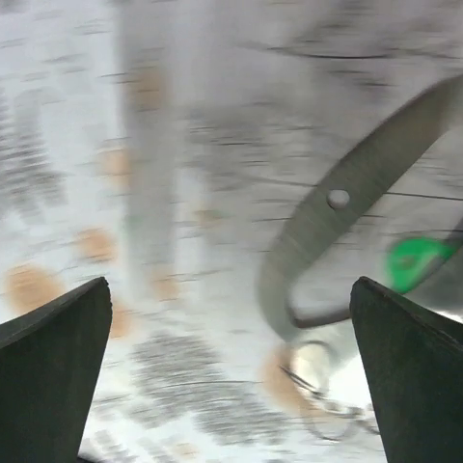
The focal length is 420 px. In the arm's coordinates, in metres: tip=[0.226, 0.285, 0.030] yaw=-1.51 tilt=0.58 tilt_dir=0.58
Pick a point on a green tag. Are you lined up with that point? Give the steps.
Green tag: pixel (414, 253)
Where the gripper would land: (251, 256)
Gap right in the picture ≈ 0.062 m
Gap up in the picture ≈ 0.009 m
Picture right, in the arm's axes = (cos(yaw), sin(yaw)) = (cos(-1.51), sin(-1.51)) = (0.061, -0.998)
Picture up, in the arm's axes = (-sin(yaw), cos(yaw)) = (0.998, 0.061)
Move = gap right × picture right + gap up × picture up = 0.062 × (0.061, -0.998) + 0.009 × (0.998, 0.061) = (0.013, -0.061) m
Target = tip + move = (0.226, 0.285) + (0.013, -0.061) = (0.239, 0.224) m
Length of the move = √(0.013² + (-0.061)²) = 0.062 m
Lined up (within 0.02 m)? 0.062 ≥ 0.02, so no
